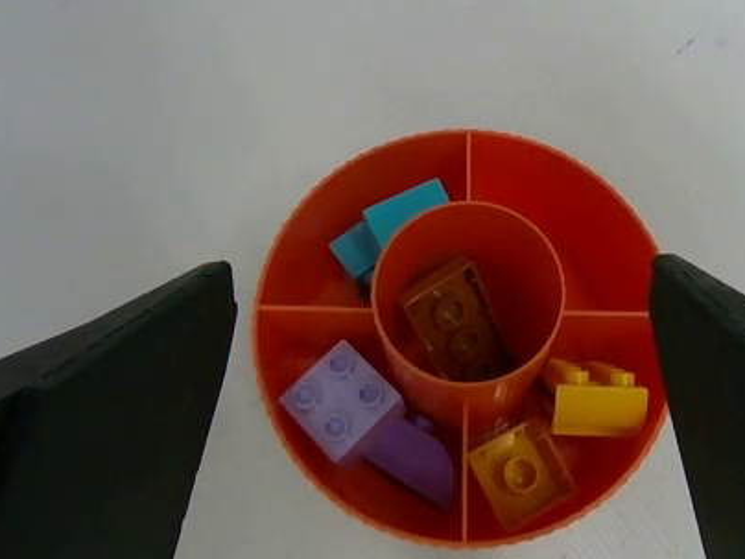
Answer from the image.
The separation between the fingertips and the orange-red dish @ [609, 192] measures 13.7 centimetres.
